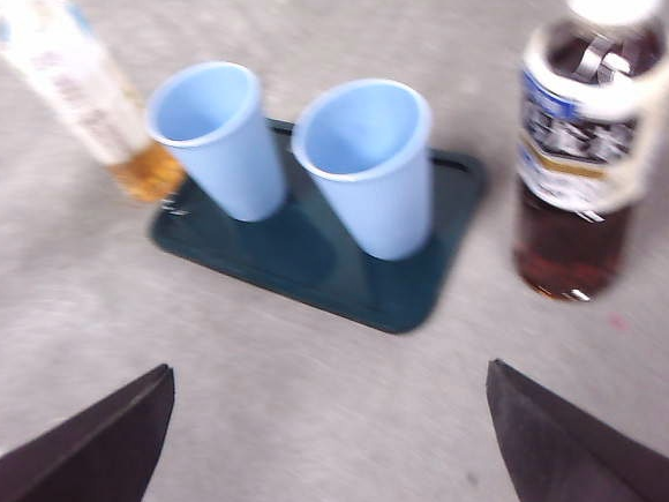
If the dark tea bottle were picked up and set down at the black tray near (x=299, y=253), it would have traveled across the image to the left.
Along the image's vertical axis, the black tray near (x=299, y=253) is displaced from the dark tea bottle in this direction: down.
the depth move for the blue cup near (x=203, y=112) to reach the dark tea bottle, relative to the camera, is closer
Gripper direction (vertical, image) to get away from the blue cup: down.
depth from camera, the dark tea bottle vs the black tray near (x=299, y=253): closer
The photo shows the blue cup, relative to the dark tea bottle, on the left.
